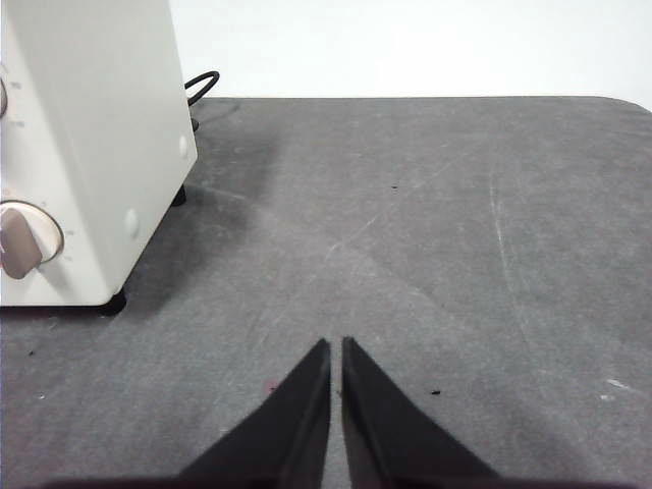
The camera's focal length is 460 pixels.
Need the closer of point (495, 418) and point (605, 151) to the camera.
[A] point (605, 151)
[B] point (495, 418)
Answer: [B] point (495, 418)
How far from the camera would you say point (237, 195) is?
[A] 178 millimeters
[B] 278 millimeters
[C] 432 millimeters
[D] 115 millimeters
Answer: [C] 432 millimeters
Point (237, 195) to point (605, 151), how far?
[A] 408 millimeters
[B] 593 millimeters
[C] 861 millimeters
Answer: [A] 408 millimeters
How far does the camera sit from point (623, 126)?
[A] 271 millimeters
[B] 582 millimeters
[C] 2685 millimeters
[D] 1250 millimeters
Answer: [B] 582 millimeters
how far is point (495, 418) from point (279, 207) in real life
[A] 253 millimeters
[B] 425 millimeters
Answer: [A] 253 millimeters
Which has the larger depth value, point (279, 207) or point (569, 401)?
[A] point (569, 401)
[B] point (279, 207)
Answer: [B] point (279, 207)
